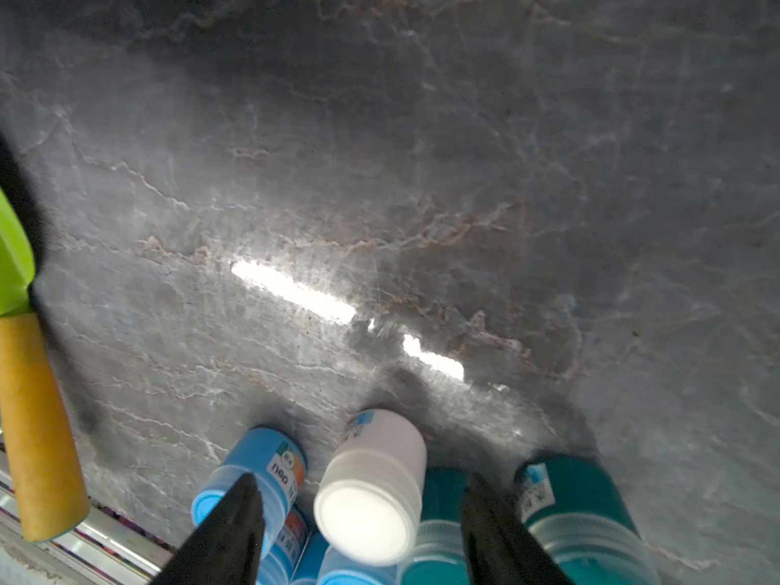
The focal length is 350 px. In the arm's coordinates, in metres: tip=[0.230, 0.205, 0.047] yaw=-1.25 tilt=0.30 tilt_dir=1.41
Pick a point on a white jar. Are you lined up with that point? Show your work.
White jar: at (370, 494)
Spot straight below the gripper: (368, 463)
Error right in the image ≈ 0.002 m
Error up in the image ≈ -0.006 m
Image right, in the arm's axes = (cos(yaw), sin(yaw)) = (cos(-1.25), sin(-1.25)) = (0.315, -0.949)
Image up, in the arm's axes = (-sin(yaw), cos(yaw)) = (0.949, 0.315)
Move = error right × image right + error up × image up = 0.002 × (0.315, -0.949) + (-0.006) × (0.949, 0.315) = (-0.005, -0.004) m
Goal = tip + move = (0.230, 0.205) + (-0.005, -0.004) = (0.225, 0.201) m
Length of the move = √((-0.005)² + (-0.004)²) = 0.006 m
Lined up (within 0.02 m)? 0.006 < 0.02, so yes
